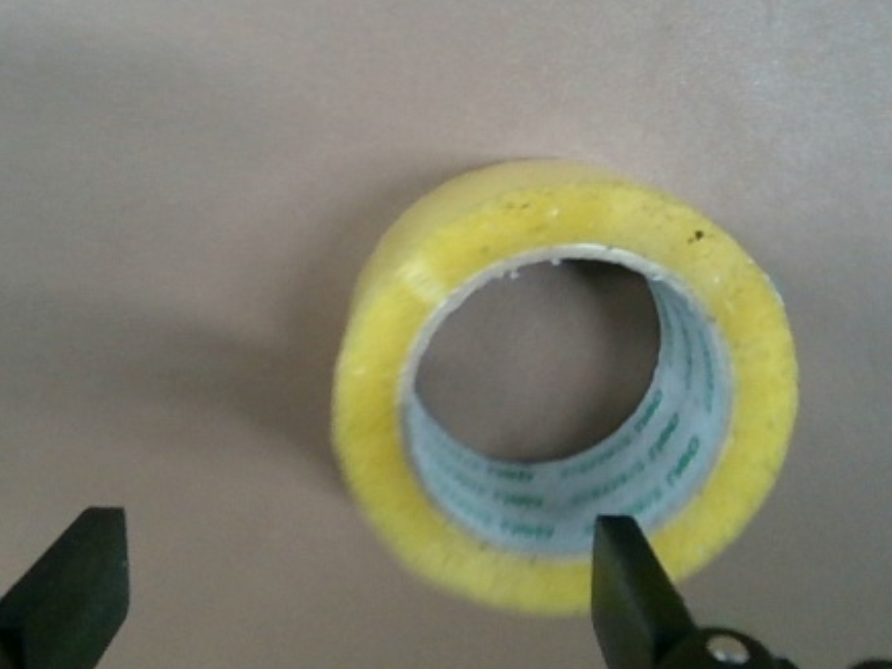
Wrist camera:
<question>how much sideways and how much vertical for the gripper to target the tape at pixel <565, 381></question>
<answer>Go 56 mm to the right and 20 mm up.</answer>
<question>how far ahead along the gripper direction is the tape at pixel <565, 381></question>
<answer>It's 72 mm.</answer>
